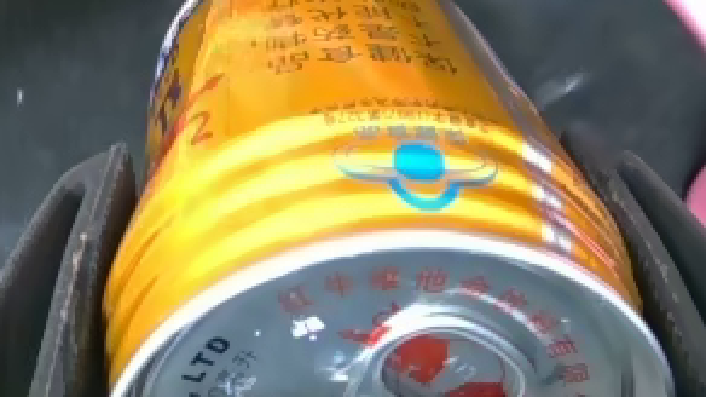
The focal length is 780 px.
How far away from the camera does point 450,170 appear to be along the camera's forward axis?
0.08 metres

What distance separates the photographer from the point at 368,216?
0.251 feet

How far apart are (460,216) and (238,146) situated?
0.03 meters

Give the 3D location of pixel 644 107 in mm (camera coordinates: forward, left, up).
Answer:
(241, -86, 27)

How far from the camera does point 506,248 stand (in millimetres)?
78

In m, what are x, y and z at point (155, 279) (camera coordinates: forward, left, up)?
(0.082, 0.021, -0.009)

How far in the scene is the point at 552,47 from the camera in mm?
231

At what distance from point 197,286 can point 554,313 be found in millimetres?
37

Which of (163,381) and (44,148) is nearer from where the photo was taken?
(163,381)

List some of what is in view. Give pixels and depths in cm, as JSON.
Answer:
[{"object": "gold can", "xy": [366, 286], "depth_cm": 7.9}]

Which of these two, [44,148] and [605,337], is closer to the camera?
[605,337]

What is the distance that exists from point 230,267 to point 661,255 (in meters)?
0.05

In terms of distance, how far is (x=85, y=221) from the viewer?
0.10 m

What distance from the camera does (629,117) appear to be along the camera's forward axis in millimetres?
241

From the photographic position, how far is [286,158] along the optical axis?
0.08 metres

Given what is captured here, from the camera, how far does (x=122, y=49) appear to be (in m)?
0.22

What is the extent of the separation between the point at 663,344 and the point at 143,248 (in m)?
0.06
